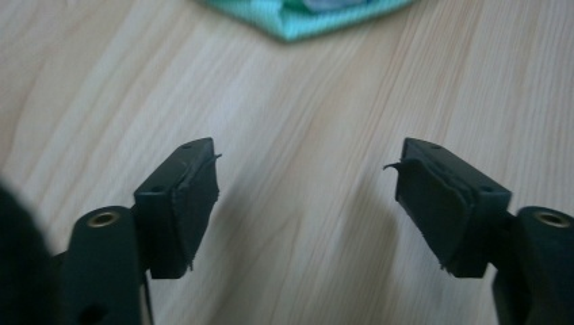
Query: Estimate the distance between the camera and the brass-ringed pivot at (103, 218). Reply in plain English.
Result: The depth is 6.9 cm.
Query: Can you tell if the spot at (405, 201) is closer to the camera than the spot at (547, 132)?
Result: yes
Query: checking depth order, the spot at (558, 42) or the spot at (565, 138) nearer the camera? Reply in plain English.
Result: Pretty sure it's the spot at (565, 138).
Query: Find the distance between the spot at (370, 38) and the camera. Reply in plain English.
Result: I'd estimate 14.5 cm.
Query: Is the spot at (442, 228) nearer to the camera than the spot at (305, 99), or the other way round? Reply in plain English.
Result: Pretty sure it's the spot at (442, 228).
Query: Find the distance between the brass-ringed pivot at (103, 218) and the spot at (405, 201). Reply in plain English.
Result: It comes to 8.5 cm.
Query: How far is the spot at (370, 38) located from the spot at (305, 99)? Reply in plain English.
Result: Around 5.0 cm.
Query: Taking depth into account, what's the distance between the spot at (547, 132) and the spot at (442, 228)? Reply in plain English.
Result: Estimated: 9.5 cm.
